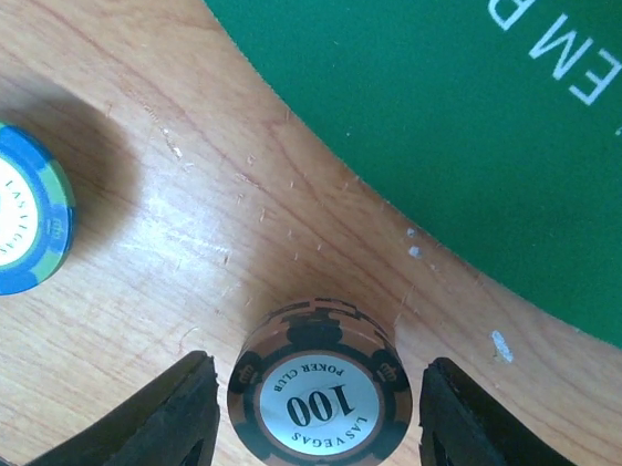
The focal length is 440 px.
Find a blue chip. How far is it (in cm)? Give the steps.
Location: (19, 198)
Endpoints: (19, 128), (19, 291)
Apparent size = 291 - 128 = 163 px
Real size ≈ 3.6 cm
Depth = focal length × real size / apparent size = 440 × 3.6 / 163 = 9.7 cm
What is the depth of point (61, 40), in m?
0.098
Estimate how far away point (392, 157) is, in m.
0.100
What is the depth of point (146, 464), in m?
0.059
